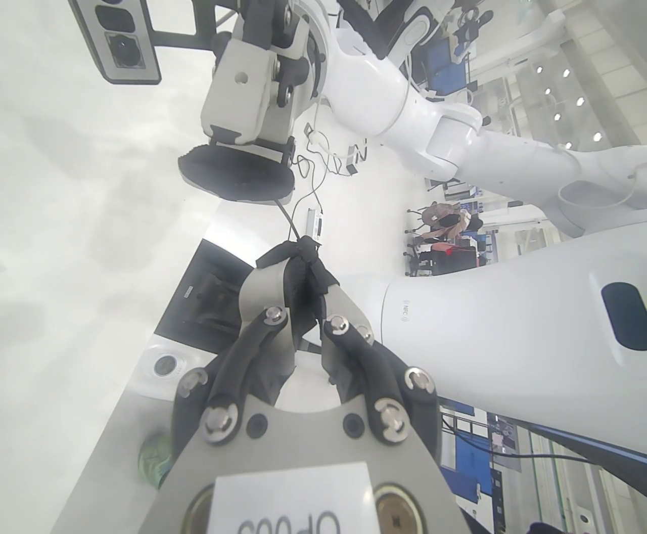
**Question:** So how far away from us is point <131, 58> in this picture? In cm, please.
**Answer:** about 14.3 centimeters

**Question:** So how far away from us is point <433, 249> in this picture? In cm, please.
**Answer:** about 375.8 centimeters

**Question:** So how far away from us is point <357, 364> in this picture? In cm, please.
**Answer:** about 7.8 centimeters

**Question:** So how far away from us is point <563, 248> in this picture? In cm, please.
**Answer:** about 30.9 centimeters

**Question:** So how far away from us is point <155, 216> in this picture? In cm, please.
**Answer:** about 31.9 centimeters

**Question:** So how far away from us is point <493, 70> in this picture? In cm, please.
**Answer:** about 449.9 centimeters

**Question:** What's the range from the camera to point <298, 150>? In cm, please.
**Answer:** about 167.3 centimeters

